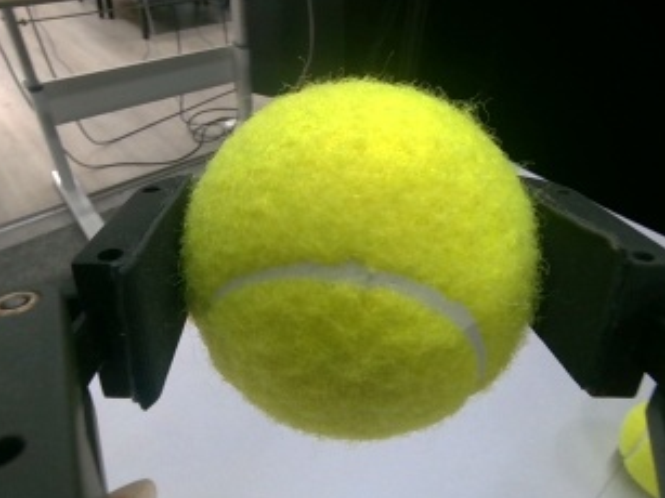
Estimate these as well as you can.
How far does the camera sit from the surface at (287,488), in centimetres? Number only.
29.6
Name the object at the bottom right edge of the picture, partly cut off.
It is a yellow tennis ball.
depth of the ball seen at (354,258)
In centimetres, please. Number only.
7.3
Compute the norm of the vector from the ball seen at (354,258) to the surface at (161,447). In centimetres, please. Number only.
29.4
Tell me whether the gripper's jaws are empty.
No, the jaws are holding a tennis ball.
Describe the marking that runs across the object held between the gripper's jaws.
A curved, pale grey line runs across its fuzzy surface.
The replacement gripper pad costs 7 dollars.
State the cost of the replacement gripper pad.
The replacement gripper pad costs 7 dollars.
